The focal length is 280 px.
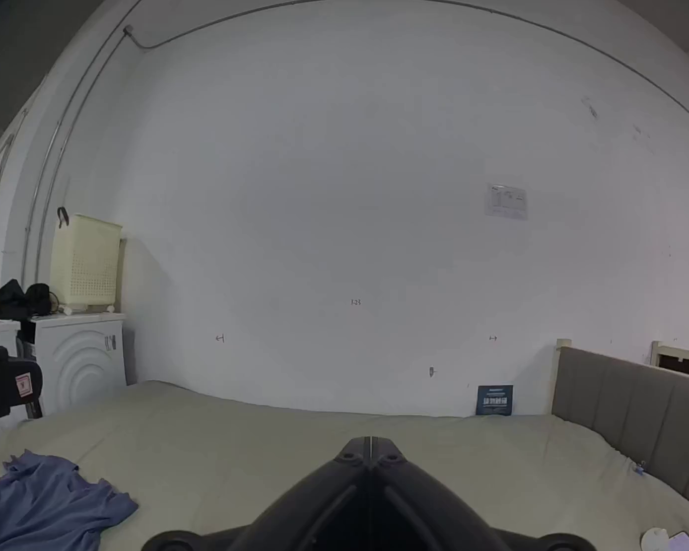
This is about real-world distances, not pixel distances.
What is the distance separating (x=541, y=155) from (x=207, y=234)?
174.0 centimetres

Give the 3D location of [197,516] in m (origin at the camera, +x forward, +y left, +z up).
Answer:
(0.375, 0.319, -0.462)

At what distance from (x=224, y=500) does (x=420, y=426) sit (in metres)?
0.742

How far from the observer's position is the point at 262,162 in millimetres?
1311

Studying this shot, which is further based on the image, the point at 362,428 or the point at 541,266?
the point at 541,266

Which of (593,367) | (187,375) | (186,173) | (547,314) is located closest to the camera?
(593,367)

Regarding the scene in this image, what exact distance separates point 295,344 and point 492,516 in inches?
38.69

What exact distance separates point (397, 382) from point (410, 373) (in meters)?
0.070

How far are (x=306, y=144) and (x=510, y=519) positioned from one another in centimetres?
156.4

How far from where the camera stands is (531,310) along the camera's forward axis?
107.9cm

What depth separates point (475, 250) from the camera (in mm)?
1145

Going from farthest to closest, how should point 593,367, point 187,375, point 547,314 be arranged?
point 187,375 → point 547,314 → point 593,367

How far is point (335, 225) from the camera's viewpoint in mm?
1230

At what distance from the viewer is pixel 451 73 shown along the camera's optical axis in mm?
1260

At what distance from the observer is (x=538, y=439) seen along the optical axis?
0.683 metres

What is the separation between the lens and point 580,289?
3.461ft

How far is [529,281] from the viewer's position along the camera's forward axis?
1097mm

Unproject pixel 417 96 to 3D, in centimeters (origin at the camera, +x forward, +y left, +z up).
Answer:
(126.1, -34.7, 94.3)

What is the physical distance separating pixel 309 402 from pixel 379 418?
328mm

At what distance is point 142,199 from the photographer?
1408mm

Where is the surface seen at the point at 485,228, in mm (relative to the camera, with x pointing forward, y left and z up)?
(1151, -619, 226)

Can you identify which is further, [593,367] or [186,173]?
[186,173]

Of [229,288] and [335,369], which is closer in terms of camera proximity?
[335,369]
